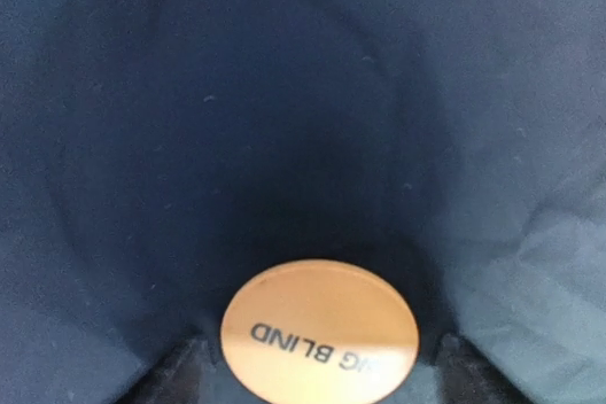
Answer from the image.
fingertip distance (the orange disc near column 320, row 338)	0.012 meters
